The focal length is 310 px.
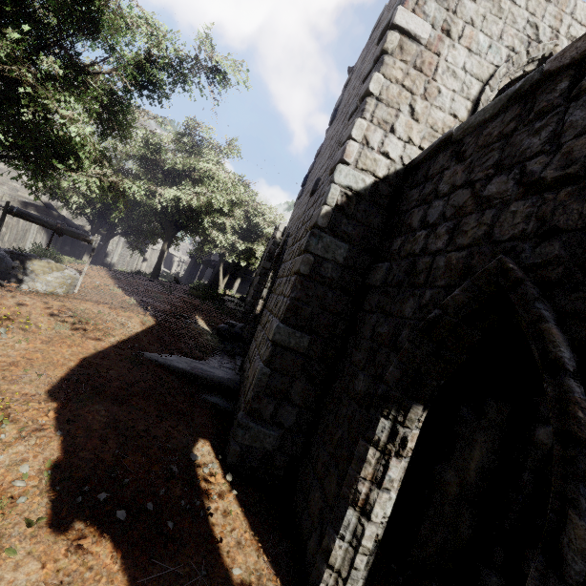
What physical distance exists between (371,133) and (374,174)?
703 mm

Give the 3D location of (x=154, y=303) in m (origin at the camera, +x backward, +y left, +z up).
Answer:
(-10.62, 4.88, -0.34)

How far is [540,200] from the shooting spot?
2.50m

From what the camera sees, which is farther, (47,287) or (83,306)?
(47,287)

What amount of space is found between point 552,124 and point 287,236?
6662 millimetres

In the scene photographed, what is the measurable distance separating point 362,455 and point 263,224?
22701mm

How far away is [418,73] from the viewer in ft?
17.8

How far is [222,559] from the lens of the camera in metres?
3.54

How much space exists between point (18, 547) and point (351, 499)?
3263 mm

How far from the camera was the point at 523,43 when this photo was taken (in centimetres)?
581

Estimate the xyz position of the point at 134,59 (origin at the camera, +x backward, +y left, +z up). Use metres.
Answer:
(-5.36, 2.82, 4.13)

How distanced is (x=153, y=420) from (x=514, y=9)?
32.0 feet

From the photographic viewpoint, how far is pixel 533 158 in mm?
2736

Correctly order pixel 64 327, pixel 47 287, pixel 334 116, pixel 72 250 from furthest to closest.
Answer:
1. pixel 72 250
2. pixel 334 116
3. pixel 47 287
4. pixel 64 327

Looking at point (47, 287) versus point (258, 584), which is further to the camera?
point (47, 287)

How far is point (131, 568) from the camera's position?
3.05 metres

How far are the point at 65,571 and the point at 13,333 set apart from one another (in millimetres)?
4300

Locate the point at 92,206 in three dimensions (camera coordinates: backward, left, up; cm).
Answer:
(-1712, 1140, 491)

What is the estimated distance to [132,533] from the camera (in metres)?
3.25

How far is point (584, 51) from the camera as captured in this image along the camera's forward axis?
261 cm

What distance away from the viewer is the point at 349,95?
25.0 ft

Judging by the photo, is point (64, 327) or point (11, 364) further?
point (64, 327)

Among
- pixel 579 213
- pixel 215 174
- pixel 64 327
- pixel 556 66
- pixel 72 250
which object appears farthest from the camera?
pixel 72 250
